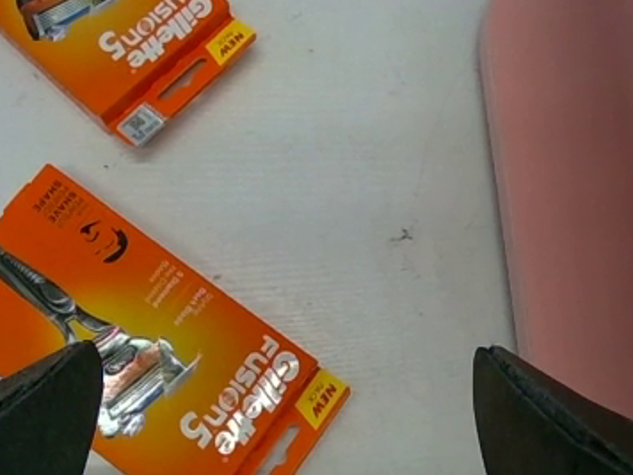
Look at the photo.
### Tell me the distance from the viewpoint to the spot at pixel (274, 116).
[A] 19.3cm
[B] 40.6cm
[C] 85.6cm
[B]

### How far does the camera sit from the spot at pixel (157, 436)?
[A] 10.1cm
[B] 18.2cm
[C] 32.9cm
[C]

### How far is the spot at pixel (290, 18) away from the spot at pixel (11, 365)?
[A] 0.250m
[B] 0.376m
[A]

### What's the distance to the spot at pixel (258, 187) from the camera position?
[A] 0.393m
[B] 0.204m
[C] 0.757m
[A]

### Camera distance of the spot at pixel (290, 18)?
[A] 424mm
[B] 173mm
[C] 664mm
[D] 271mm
[A]

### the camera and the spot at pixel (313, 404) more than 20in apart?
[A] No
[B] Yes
[A]

